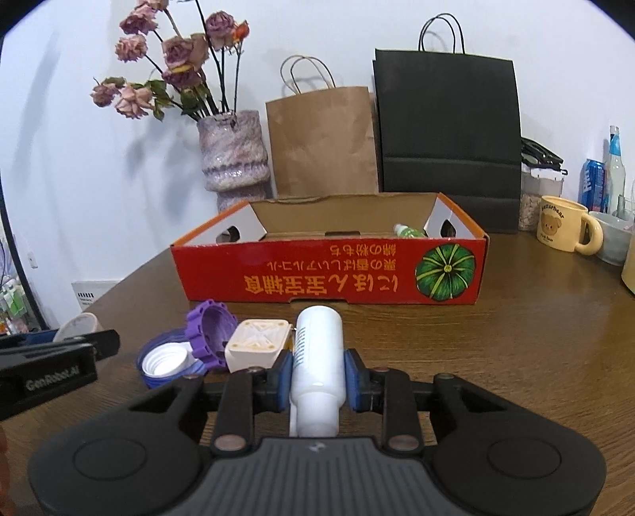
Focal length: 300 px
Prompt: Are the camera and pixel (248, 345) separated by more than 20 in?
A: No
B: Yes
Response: A

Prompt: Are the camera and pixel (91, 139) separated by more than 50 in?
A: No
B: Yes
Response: A

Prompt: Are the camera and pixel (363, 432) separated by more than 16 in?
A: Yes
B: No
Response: B

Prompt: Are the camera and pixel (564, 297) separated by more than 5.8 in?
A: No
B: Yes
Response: B

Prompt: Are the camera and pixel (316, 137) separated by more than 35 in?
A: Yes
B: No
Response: B

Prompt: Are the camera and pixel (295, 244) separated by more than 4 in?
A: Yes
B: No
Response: A

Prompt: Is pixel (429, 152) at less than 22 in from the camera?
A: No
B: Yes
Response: B

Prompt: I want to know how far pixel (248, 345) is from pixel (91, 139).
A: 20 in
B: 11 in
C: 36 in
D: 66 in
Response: C

